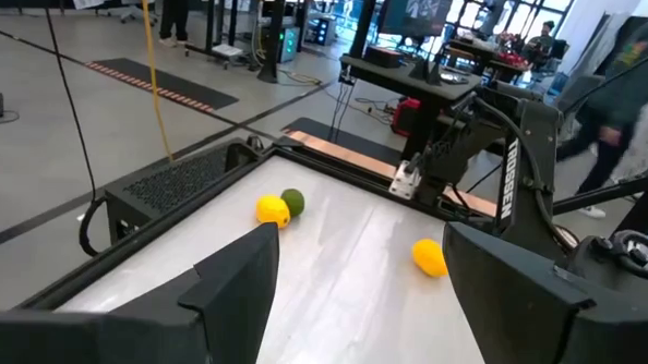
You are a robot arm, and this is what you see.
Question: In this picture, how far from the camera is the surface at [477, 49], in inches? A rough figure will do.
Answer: 120 in, roughly.

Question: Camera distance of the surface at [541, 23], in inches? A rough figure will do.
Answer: It's roughly 167 in from the lens.

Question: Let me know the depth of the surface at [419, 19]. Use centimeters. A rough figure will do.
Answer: The depth is 138 cm.

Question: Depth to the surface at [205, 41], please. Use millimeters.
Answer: About 4213 mm from the camera.

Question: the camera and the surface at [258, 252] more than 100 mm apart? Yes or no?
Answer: No.

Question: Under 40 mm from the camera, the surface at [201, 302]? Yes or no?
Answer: No.

